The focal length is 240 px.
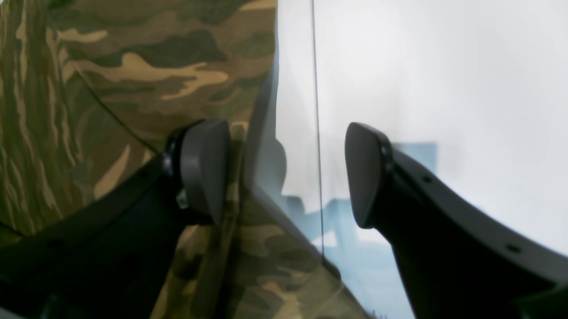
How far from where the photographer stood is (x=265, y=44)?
0.13 metres

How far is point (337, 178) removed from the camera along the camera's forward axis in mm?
134

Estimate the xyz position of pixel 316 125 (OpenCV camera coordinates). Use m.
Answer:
(0.017, -0.019, 0.132)

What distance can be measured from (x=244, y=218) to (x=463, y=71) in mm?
131

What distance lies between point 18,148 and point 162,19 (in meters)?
0.23

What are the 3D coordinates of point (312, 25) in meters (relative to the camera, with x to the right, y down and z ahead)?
(0.014, -0.069, 0.125)

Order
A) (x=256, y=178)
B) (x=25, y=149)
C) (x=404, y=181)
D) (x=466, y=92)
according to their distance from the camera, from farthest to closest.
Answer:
(x=25, y=149), (x=256, y=178), (x=466, y=92), (x=404, y=181)

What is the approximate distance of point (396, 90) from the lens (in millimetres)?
116

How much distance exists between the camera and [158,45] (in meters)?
0.16

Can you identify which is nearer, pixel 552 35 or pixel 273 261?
pixel 552 35

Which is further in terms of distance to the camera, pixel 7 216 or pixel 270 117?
pixel 7 216

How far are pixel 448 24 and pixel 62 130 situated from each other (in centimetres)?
28.6

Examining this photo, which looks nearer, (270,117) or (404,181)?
(404,181)

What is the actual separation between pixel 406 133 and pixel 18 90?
33.8 cm

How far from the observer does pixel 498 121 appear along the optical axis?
104 millimetres

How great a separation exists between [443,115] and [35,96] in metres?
0.32

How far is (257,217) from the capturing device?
0.475ft

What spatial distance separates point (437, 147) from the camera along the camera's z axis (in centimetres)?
11.4

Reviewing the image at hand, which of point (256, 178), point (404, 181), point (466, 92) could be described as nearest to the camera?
point (404, 181)

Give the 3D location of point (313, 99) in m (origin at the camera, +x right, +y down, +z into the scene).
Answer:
(0.016, -0.032, 0.130)

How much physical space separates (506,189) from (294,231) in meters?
0.11

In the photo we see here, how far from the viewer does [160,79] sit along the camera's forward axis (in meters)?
0.16

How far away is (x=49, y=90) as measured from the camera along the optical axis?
0.21 metres
